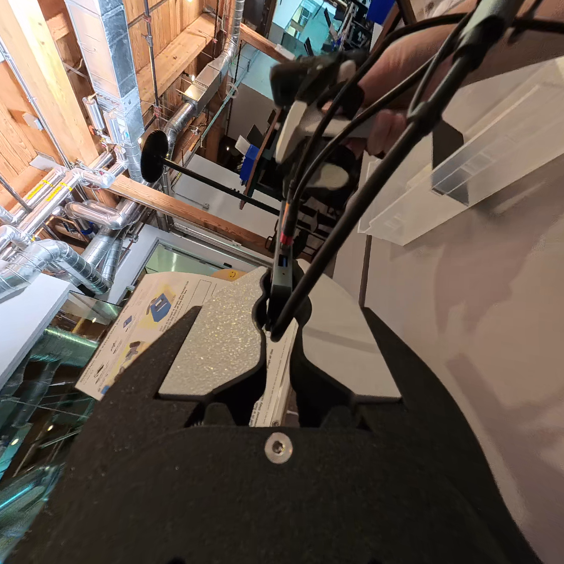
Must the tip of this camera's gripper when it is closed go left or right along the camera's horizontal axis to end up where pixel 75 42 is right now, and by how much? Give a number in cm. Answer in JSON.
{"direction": "left", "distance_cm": 222.0}

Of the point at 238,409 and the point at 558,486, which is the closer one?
the point at 238,409

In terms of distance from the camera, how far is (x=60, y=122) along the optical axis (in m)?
2.202

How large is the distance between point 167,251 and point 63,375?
102.48 inches

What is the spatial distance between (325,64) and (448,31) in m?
0.113

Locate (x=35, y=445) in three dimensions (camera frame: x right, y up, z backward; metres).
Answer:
(-4.161, -2.763, -3.993)

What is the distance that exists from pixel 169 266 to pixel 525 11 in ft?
16.685

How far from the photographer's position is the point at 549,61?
1.087 ft

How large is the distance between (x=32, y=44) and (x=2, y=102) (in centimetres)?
88.0

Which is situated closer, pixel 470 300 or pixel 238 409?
pixel 238 409

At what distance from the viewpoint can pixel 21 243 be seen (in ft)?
7.001

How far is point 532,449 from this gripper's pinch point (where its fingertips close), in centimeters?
27.9

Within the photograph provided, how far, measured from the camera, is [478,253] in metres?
0.327

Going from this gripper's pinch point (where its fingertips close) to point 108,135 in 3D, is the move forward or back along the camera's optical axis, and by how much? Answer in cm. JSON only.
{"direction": "forward", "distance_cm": 246.2}

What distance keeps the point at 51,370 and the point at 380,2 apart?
5.162 metres

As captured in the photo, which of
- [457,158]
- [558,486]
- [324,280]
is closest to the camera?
[324,280]

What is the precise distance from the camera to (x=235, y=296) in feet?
0.327

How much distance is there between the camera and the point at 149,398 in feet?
0.203

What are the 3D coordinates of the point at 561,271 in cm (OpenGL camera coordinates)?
(28.1, 1.0, -23.8)

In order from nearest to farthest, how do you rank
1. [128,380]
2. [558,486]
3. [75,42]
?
[128,380] < [558,486] < [75,42]

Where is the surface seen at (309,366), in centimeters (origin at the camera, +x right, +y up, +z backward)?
(0.8, -2.5, -7.1)

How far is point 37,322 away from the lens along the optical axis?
2.143 m

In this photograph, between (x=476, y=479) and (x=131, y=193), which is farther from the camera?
(x=131, y=193)

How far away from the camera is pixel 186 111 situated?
4072 mm

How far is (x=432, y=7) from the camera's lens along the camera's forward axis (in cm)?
71.2

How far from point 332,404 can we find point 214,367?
3.5cm

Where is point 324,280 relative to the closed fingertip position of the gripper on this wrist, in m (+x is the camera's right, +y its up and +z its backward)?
(0.021, -0.008, 0.032)
